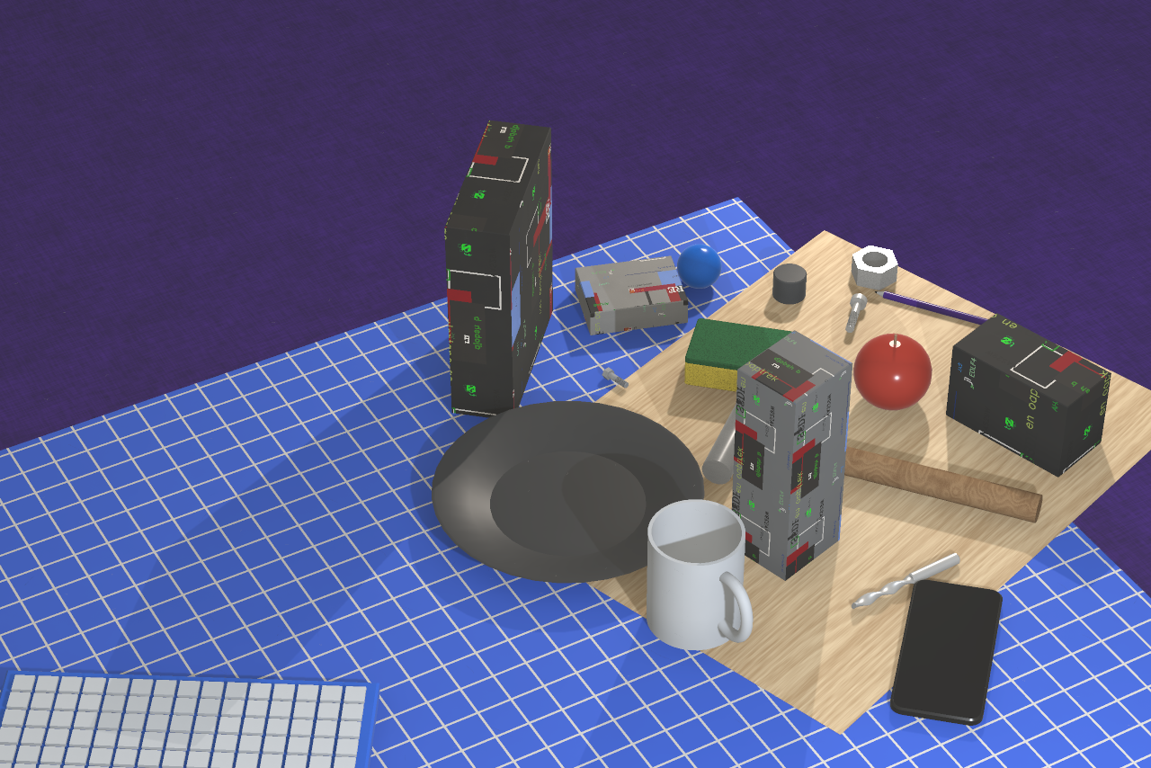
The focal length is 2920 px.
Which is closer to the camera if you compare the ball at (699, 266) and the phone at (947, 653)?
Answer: the phone
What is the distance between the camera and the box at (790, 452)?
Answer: 2.35 m
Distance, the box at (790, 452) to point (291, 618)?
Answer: 0.43 m
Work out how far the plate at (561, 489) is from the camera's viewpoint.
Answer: 2.52 m
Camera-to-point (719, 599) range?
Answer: 2.34 m
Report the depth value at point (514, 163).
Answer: 2.54 m
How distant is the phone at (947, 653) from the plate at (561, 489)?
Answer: 0.37 m
